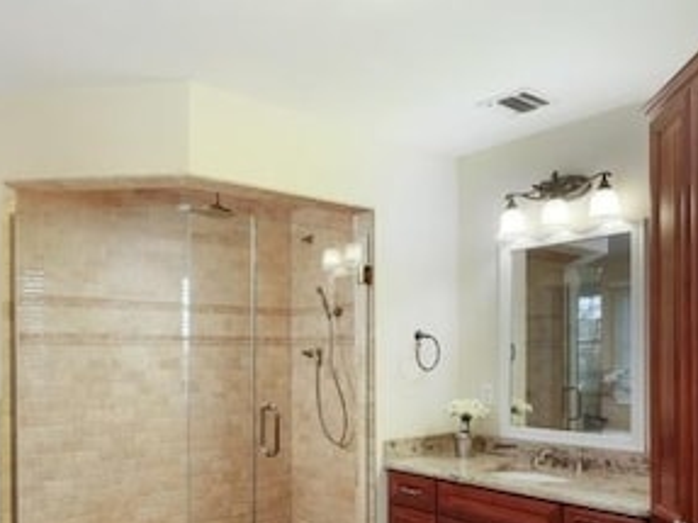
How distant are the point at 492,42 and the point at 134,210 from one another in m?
2.12

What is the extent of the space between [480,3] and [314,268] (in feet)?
6.22

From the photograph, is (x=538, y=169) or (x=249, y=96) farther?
(x=538, y=169)

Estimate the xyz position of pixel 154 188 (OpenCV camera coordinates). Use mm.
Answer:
(-874, -305, 2725)

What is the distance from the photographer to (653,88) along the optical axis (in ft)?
9.33

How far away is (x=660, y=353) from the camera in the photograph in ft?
6.96

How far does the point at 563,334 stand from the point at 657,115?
1.27 metres

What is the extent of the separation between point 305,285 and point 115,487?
5.42 ft

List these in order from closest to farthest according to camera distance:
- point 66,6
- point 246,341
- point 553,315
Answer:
1. point 66,6
2. point 553,315
3. point 246,341

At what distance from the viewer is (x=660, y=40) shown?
2.44 m

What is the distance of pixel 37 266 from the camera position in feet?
10.1

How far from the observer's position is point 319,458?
3.53m

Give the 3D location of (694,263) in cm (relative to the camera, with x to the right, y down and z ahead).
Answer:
(100, 3, 192)

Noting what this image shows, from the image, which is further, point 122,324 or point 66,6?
point 122,324

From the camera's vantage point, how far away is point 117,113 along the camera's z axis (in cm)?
261

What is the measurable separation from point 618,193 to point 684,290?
3.72 ft

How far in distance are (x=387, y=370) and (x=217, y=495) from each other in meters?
1.42

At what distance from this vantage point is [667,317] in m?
2.08

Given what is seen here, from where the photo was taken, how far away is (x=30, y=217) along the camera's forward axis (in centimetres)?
294

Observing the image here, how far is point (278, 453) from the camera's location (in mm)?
3752

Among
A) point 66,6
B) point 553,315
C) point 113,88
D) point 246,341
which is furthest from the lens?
point 246,341

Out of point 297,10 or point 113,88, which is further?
point 113,88

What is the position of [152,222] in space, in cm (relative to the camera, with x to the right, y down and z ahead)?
(-117, -21, 358)
